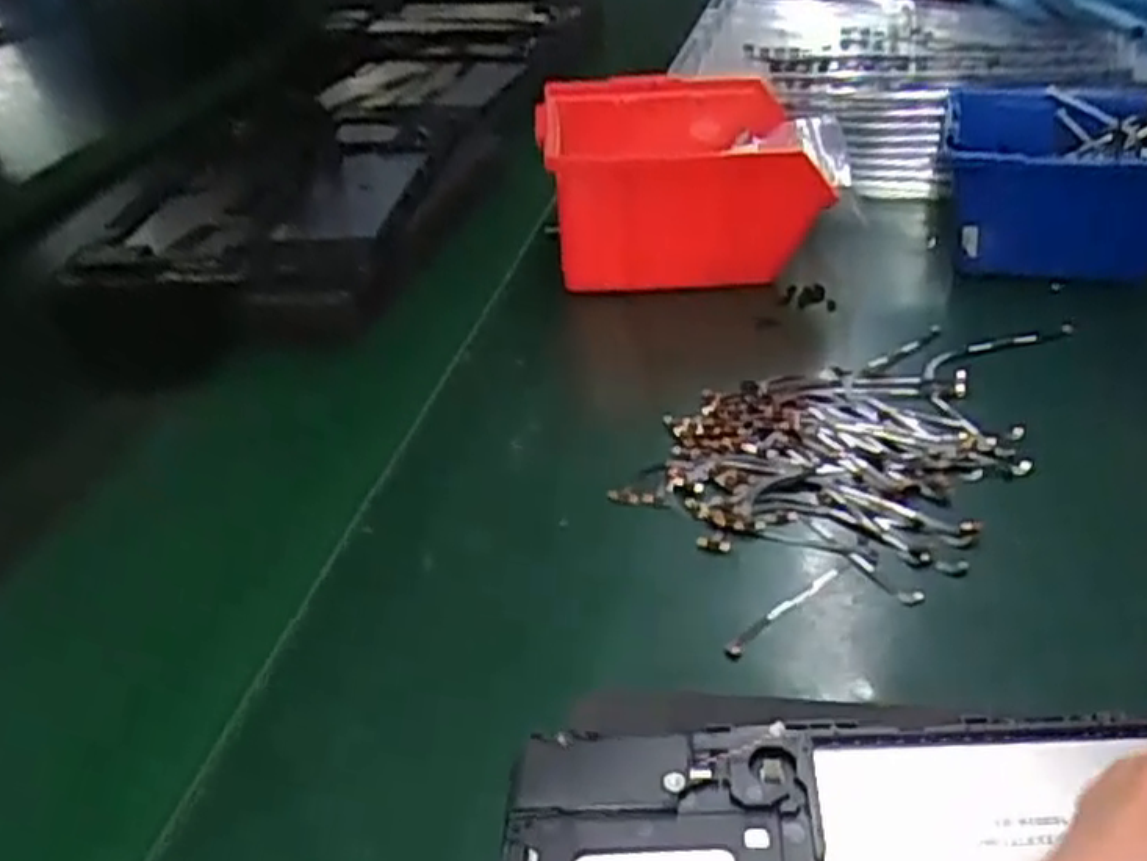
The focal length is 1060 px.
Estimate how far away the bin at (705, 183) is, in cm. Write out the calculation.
Edges: (544, 168), (836, 170)
Actual span ≈ 14.8 cm
Span in pixels = √((836 − 544)² + (170 − 168)²) = 292 px
Distance = focal length × actual span / span in pixels = 1060 × 14.8 / 292 = 53.7 cm
